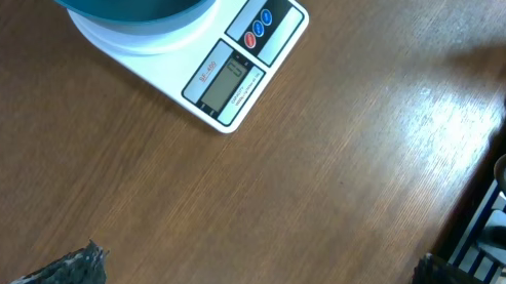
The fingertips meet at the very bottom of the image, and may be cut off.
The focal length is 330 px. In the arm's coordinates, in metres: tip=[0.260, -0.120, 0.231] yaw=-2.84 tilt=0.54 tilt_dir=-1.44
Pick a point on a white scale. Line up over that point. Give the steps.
White scale: pixel (209, 63)
Spot straight below the gripper: (237, 202)
Offset right in the picture ≈ -0.030 m
Offset up in the picture ≈ 0.134 m
Picture right, in the arm's axes = (cos(yaw), sin(yaw)) = (cos(-2.84), sin(-2.84)) = (-0.955, -0.297)
Picture up, in the arm's axes = (-sin(yaw), cos(yaw)) = (0.297, -0.955)
Move = offset right × picture right + offset up × picture up = -0.030 × (-0.955, -0.297) + 0.134 × (0.297, -0.955) = (0.068, -0.119) m
New position = tip + move = (0.260, -0.120) + (0.068, -0.119) = (0.328, -0.239) m
Length of the move = √(0.068² + (-0.119)²) = 0.137 m
Lined up before the move (within 0.02 m)? 0.137 ≥ 0.02, so no
